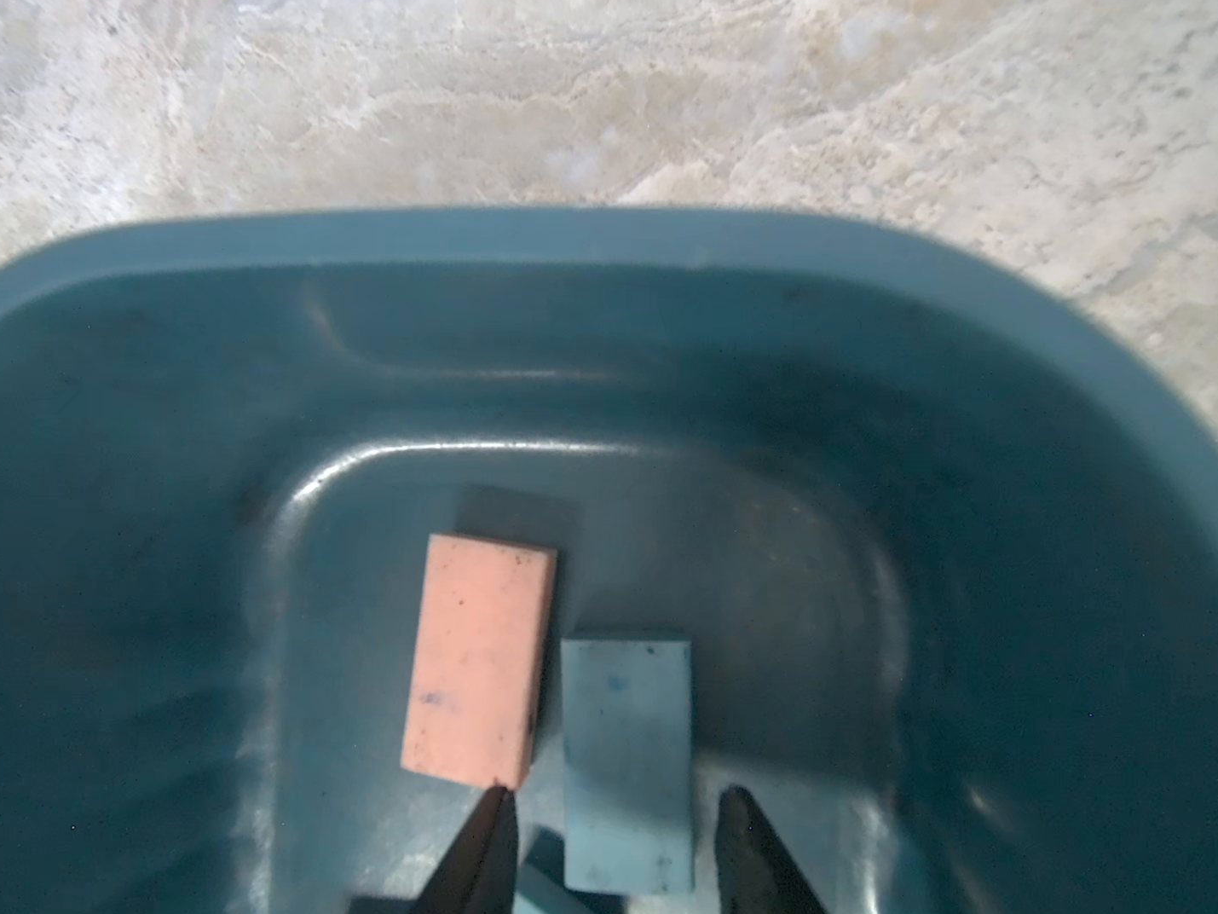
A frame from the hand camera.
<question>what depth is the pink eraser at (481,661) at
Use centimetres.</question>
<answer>The pink eraser at (481,661) sits about 11.3 cm away.</answer>
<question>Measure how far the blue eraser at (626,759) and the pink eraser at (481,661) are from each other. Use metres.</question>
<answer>0.033 m</answer>
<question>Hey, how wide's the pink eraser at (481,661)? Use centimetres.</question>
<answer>My estimate is 2.5 cm.</answer>
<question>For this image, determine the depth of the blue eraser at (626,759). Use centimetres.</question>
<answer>I'd estimate 10.9 cm.</answer>
